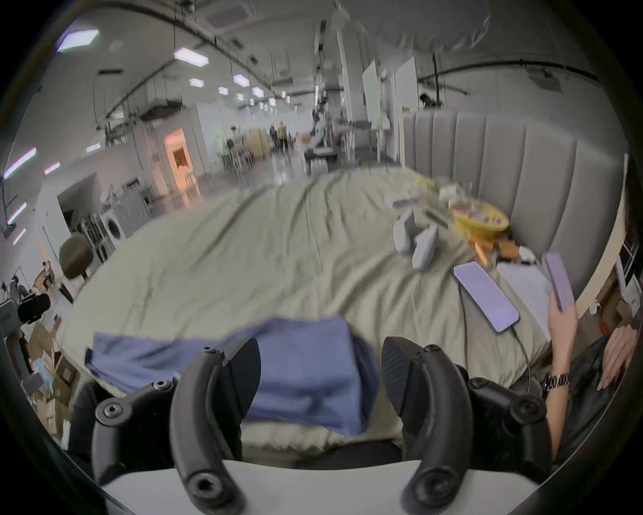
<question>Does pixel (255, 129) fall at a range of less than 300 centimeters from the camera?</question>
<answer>no</answer>
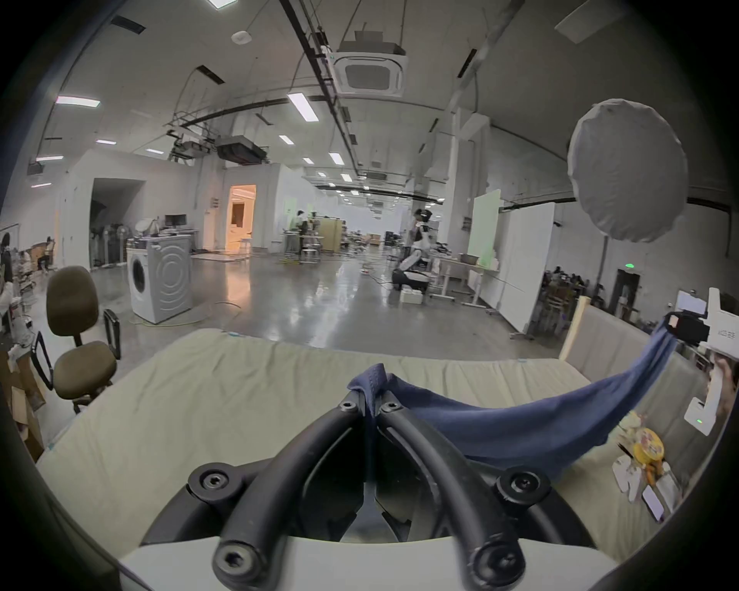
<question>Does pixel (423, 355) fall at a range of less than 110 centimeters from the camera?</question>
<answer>no</answer>
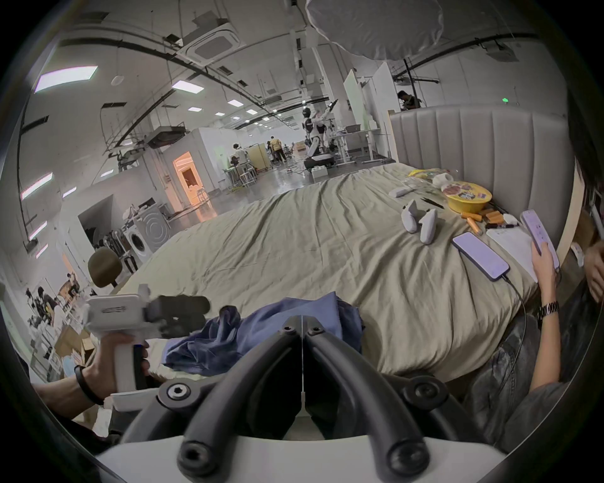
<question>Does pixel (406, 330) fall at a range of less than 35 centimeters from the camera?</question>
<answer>yes</answer>
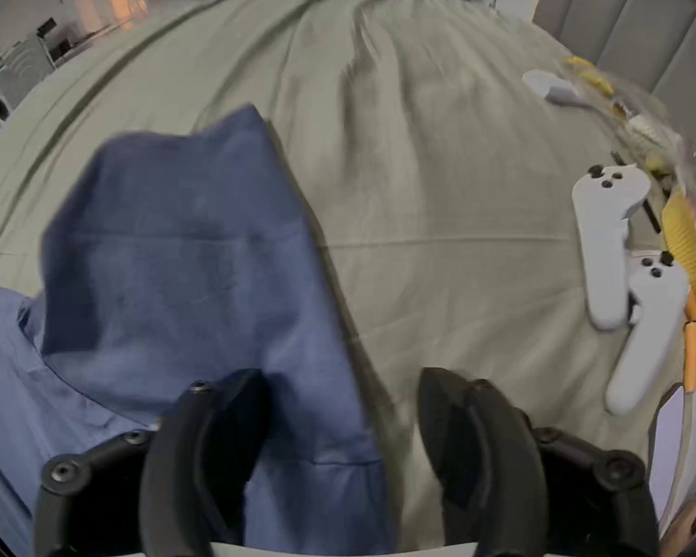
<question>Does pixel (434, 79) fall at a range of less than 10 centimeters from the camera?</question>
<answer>no</answer>
